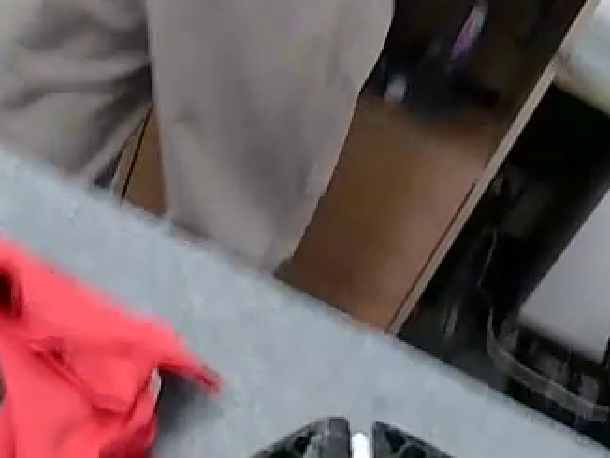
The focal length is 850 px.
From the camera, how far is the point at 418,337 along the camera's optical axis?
1566 mm

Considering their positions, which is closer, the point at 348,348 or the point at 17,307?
the point at 17,307

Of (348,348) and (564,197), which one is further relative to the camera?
(564,197)

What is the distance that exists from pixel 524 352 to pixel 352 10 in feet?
3.371

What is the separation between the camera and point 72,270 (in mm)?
598

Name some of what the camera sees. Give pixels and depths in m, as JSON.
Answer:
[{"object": "red shirt", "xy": [40, 451], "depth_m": 0.402}]

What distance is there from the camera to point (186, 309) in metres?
0.596

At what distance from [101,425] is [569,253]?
127.9cm

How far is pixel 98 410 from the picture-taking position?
0.440 meters

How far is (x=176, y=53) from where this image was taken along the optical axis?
801 mm

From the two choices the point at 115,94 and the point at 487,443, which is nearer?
the point at 487,443

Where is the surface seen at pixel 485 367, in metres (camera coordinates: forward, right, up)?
(1.558, 0.337, -0.259)

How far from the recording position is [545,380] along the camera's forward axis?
5.038ft

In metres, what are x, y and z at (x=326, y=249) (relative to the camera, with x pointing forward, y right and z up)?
(1.185, 0.030, -0.029)

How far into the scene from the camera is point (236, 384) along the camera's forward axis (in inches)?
21.76

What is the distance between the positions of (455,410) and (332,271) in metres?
0.624

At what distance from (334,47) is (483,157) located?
1.224ft

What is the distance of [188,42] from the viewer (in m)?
0.790
